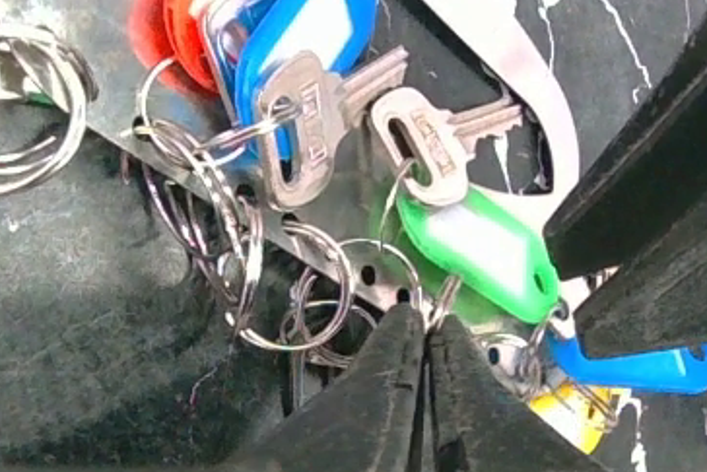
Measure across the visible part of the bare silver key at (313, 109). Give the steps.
Physical size ≈ 1.6 cm
Edge pixels: (270, 78), (347, 134)
Size in pixels = √((347 − 270)² + (134 − 78)²) = 95 px
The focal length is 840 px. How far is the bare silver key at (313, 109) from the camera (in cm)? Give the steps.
Distance from the camera = focal length × physical size ÷ size in pixels = 840 × 1.6 ÷ 95 = 14.1 cm
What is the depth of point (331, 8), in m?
0.146
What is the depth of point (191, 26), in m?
0.129
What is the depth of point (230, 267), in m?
0.143
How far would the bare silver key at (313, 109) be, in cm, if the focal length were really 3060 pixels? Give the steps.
Distance from the camera = focal length × physical size ÷ size in pixels = 3060 × 1.6 ÷ 95 = 51.5 cm
